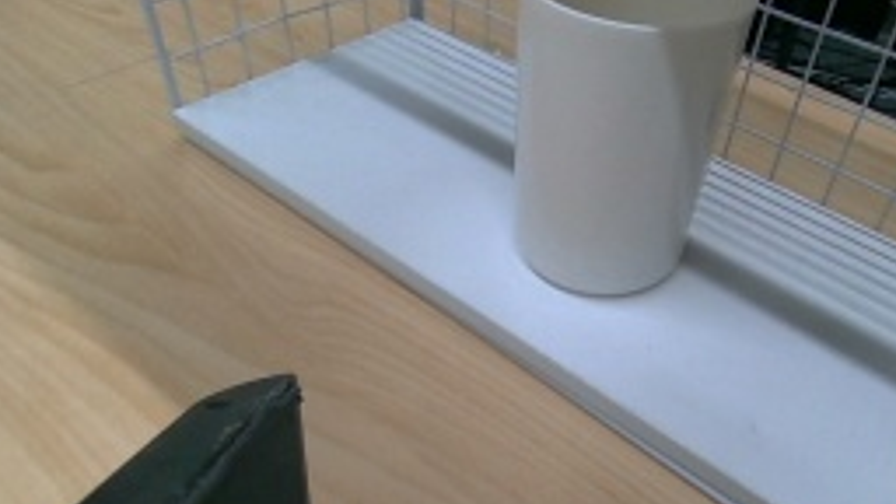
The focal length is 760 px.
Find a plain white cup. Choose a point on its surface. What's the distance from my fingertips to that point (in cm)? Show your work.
Where the fingertips would meet: pixel (604, 397), depth ≈ 11.2 cm
Plain white cup: pixel (628, 113), depth ≈ 22.5 cm
Ahead = object depth - fingertip depth = 22.5 - 11.2 = 11.3 cm
Right of the fingertips ≈ 1.6 cm
Down from the fingertips ≈ -7.7 cm
Distance = sqrt(ahead^2 + right^2 + down^2) = sqrt(11.3^2 + 1.6^2 + (-7.7)^2) = 13.8 cm
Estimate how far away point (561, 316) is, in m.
0.271
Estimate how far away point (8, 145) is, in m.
0.346
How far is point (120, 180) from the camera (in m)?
0.334
